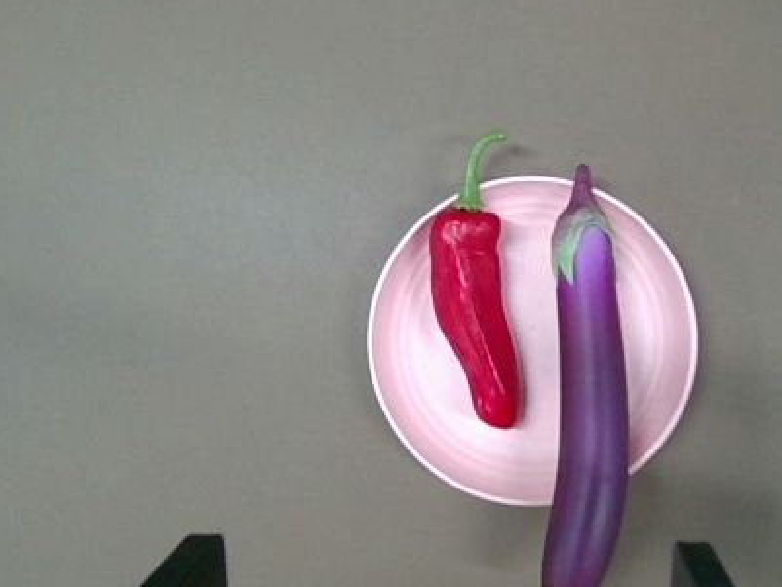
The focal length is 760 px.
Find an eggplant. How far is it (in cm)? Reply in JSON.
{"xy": [593, 465], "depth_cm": 41.2}
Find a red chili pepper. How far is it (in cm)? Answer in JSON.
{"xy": [467, 299], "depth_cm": 44.2}
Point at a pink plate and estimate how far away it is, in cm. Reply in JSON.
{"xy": [506, 467], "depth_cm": 47.1}
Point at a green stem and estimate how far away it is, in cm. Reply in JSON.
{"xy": [467, 201], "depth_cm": 44.4}
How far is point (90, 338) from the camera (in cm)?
50.0
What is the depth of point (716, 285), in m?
0.472
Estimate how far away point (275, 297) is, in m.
0.492
